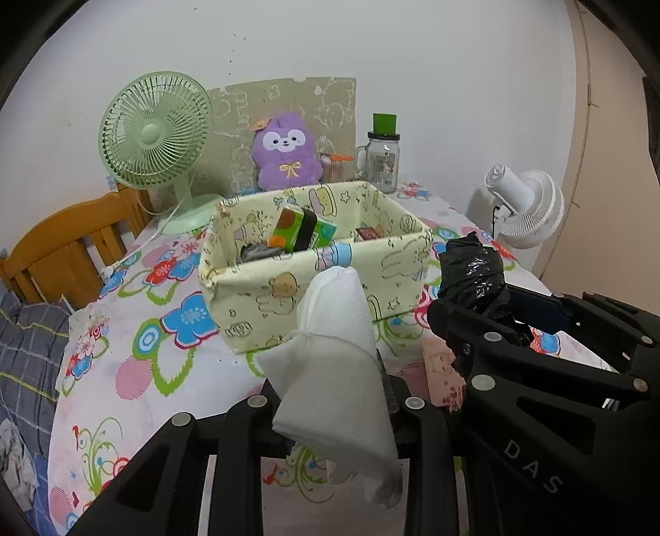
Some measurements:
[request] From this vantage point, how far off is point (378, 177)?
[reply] 52.0cm
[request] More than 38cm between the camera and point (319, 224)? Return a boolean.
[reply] false
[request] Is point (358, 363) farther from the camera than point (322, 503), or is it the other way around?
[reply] point (322, 503)
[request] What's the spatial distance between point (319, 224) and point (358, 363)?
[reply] 24.5cm
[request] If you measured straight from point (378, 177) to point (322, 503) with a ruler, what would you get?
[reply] 56.8cm
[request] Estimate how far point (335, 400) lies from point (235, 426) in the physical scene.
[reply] 3.1cm
